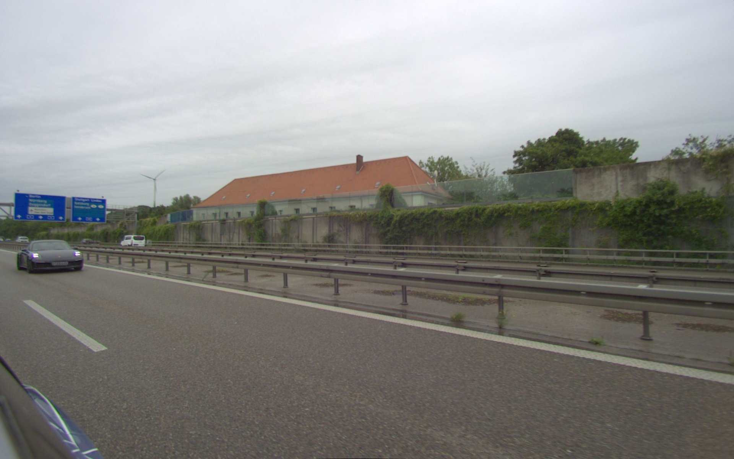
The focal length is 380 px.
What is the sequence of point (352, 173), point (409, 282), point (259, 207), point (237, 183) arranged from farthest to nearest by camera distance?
point (237, 183) > point (352, 173) > point (259, 207) > point (409, 282)

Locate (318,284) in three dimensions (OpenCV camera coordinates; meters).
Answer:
(-1.27, 1.60, 11.24)

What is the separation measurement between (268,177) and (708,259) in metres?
57.1

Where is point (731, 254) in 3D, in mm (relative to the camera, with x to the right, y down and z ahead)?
(19116, 1337, 19688)

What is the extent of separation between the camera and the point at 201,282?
1189 centimetres

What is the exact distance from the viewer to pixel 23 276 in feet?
47.0

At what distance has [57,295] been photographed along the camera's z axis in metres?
9.77

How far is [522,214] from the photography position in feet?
86.8

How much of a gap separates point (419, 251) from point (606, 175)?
47.2 ft

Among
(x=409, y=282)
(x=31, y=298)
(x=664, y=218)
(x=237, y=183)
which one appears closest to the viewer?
(x=409, y=282)

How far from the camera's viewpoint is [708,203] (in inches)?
794

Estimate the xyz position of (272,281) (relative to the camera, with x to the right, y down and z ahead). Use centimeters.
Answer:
(-279, 162, 1190)

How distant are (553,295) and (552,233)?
2182cm

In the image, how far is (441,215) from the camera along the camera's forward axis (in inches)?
1198

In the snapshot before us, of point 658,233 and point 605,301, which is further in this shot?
point 658,233

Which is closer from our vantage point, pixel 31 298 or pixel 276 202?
pixel 31 298

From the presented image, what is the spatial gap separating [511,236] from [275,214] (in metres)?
29.7

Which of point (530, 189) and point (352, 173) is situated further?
point (352, 173)

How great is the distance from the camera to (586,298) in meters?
5.28

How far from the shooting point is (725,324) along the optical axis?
5679 millimetres

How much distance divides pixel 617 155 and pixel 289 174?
4495 cm

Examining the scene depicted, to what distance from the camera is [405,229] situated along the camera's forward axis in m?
32.6

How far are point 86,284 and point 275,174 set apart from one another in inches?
2108
